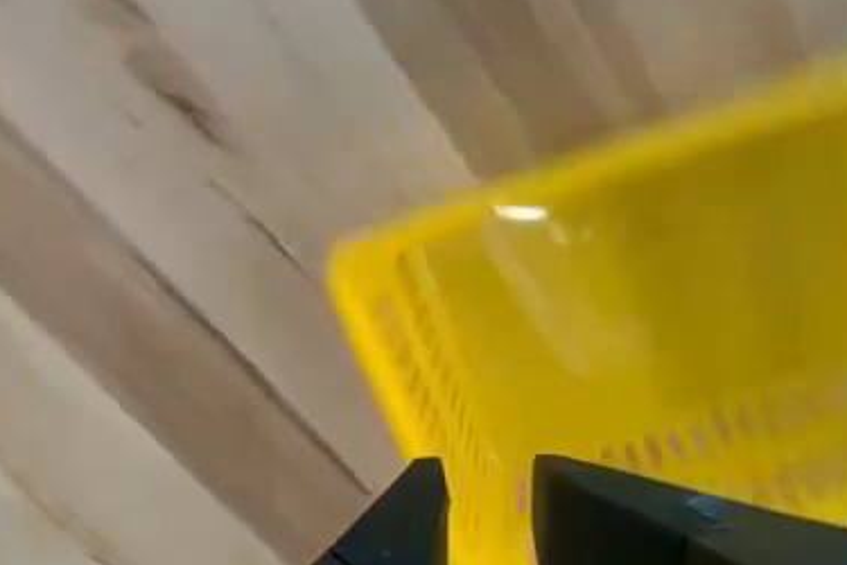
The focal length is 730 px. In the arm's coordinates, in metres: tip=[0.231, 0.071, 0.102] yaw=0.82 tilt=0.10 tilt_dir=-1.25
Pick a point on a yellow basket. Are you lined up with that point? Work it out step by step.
Yellow basket: pixel (748, 310)
Where the gripper would land: (474, 252)
Error right in the image ≈ 0.085 m
Error up in the image ≈ -0.019 m
Image right, in the arm's axes = (cos(yaw), sin(yaw)) = (cos(0.82), sin(0.82)) = (0.682, 0.731)
Image up, in the arm's axes = (-sin(yaw), cos(yaw)) = (-0.731, 0.682)
Move = error right · image right + error up · image up = 0.085 · (0.682, 0.731) + (-0.019) · (-0.731, 0.682) = (0.072, 0.049) m
New position = tip + move = (0.231, 0.071) + (0.072, 0.049) = (0.303, 0.120) m
Length of the move = √(0.072² + 0.049²) = 0.087 m
Lined up (within 0.02 m)? 0.087 ≥ 0.02, so no
